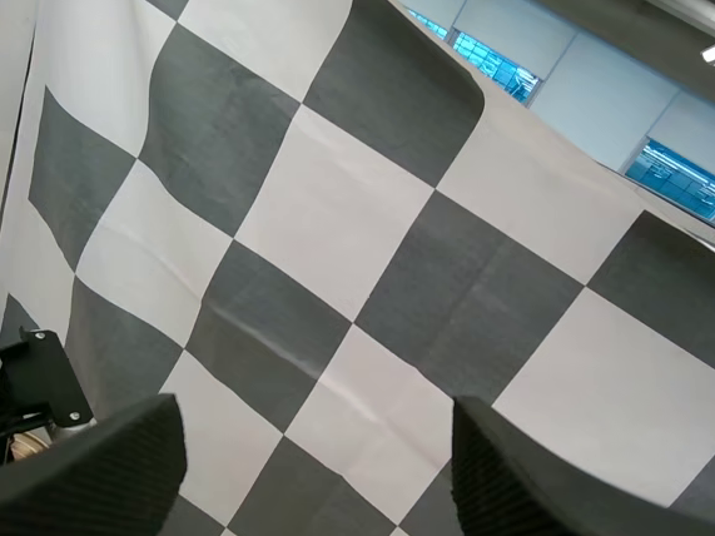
Let me know the depth of the spot at (549, 20). Measure in inches. A rough figure will do.
=> The depth is 190 inches.
Let me know the depth of the spot at (246, 363). Measure in inches. A rough figure will do.
=> The depth is 21 inches.
Let me know the depth of the spot at (630, 26). Measure in inches. A rough figure will do.
=> The depth is 182 inches.
